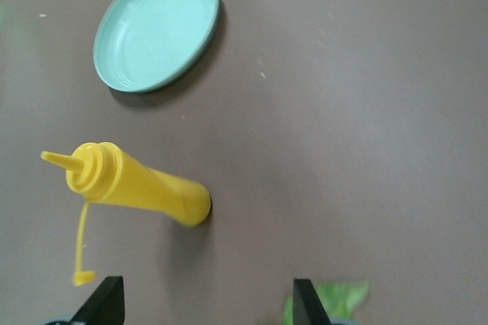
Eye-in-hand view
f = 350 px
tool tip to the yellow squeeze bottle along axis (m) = 0.086
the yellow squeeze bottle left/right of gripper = left
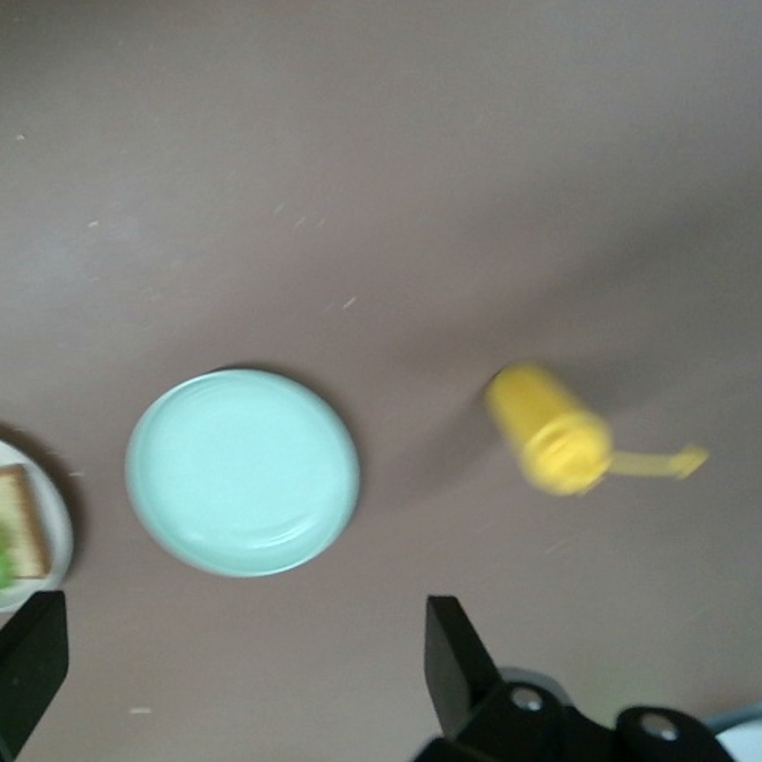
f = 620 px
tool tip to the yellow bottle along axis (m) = 0.214
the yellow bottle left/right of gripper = right
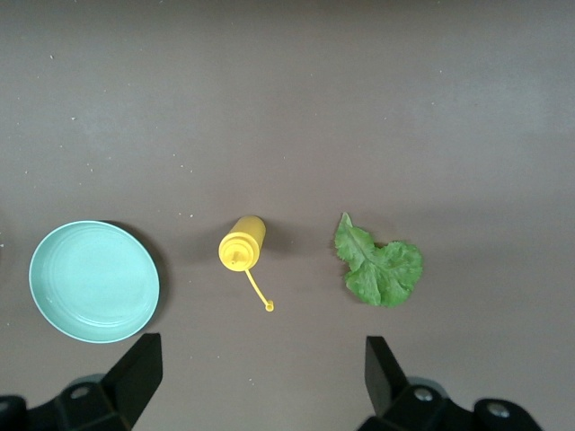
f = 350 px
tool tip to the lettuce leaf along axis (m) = 0.377
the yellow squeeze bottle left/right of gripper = left
